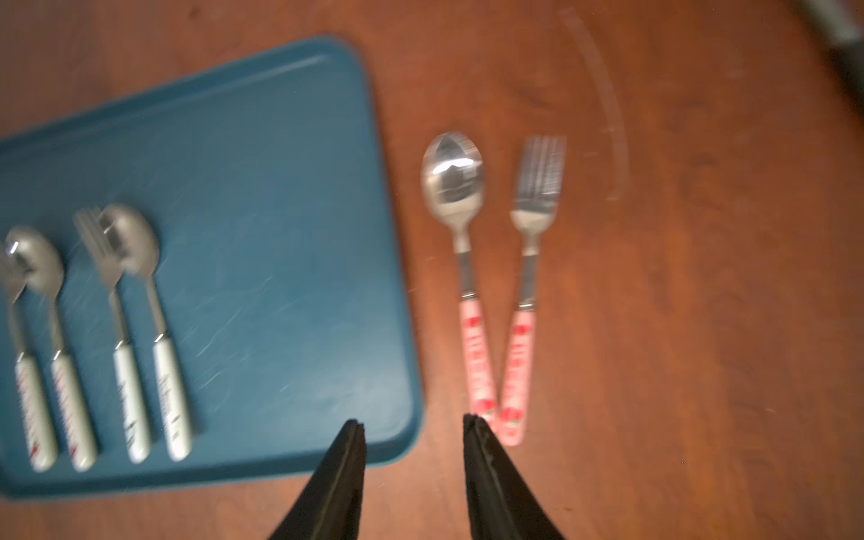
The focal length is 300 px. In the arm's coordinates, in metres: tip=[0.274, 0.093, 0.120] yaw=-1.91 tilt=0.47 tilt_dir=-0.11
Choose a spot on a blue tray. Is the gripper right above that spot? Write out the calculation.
Blue tray: at (241, 154)
Where the gripper would land: (441, 346)
Error right in the image ≈ -0.145 m
Error up in the image ≈ 0.126 m
Image right, in the arm's axes = (cos(yaw), sin(yaw)) = (cos(-1.91), sin(-1.91)) = (-0.333, -0.943)
Image up, in the arm's axes = (-sin(yaw), cos(yaw)) = (0.943, -0.333)
Move = error right · image right + error up · image up = -0.145 · (-0.333, -0.943) + 0.126 · (0.943, -0.333) = (0.167, 0.095) m
New position = tip + move = (0.274, 0.093) + (0.167, 0.095) = (0.441, 0.188) m
Length of the move = √(0.167² + 0.095²) = 0.192 m
Lined up (within 0.02 m)? 0.192 ≥ 0.02, so no
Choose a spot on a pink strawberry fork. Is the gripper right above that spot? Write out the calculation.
Pink strawberry fork: at (538, 186)
Where the gripper would land: (441, 346)
Error right in the image ≈ 0.062 m
Error up in the image ≈ 0.099 m
Image right, in the arm's axes = (cos(yaw), sin(yaw)) = (cos(-1.91), sin(-1.91)) = (-0.333, -0.943)
Image up, in the arm's axes = (-sin(yaw), cos(yaw)) = (0.943, -0.333)
Move = error right · image right + error up · image up = 0.062 · (-0.333, -0.943) + 0.099 · (0.943, -0.333) = (0.073, -0.091) m
New position = tip + move = (0.274, 0.093) + (0.073, -0.091) = (0.347, 0.002) m
Length of the move = √(0.073² + (-0.091)²) = 0.117 m
Lined up (within 0.02 m)? 0.117 ≥ 0.02, so no
